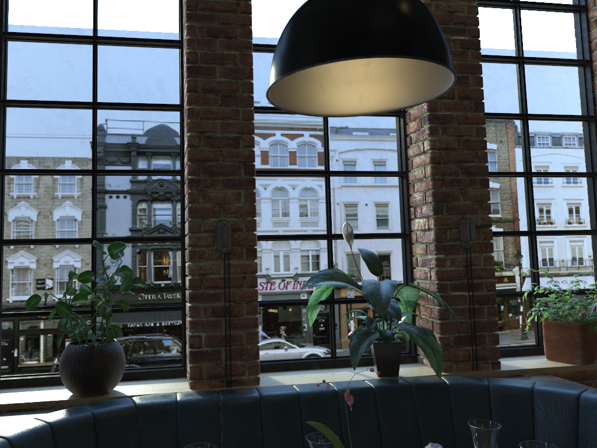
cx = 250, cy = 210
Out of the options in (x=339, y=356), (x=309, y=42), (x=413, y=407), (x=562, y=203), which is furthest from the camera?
(x=562, y=203)

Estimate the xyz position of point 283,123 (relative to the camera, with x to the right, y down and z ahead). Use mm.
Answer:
(178, -470, 2766)

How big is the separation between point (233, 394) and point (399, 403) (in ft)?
2.39

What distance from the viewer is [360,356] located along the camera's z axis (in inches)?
89.8

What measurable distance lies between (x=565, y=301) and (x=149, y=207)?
7.24ft

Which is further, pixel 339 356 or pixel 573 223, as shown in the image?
pixel 573 223

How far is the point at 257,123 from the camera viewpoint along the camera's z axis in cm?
274

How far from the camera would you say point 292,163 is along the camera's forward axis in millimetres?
2752

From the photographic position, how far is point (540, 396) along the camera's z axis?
7.06 ft

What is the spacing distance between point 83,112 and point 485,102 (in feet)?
7.37

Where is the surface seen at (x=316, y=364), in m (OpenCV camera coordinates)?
(0.35, 0.79, 2.63)

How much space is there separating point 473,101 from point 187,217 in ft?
5.20

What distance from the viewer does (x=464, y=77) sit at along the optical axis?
2646 millimetres

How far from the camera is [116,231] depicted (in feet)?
8.41

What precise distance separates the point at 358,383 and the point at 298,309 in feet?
1.70

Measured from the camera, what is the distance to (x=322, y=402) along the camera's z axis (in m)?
2.19

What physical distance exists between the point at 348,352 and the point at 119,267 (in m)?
1.26

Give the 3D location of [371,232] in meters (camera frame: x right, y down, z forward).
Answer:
(0.66, 0.12, 2.79)

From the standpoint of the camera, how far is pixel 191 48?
2416 mm

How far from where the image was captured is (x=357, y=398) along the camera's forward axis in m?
2.22

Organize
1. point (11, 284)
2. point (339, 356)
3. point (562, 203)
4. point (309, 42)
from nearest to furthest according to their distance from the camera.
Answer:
point (309, 42), point (11, 284), point (339, 356), point (562, 203)

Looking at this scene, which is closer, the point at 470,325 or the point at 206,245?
the point at 206,245

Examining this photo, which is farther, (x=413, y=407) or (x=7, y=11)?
(x=7, y=11)
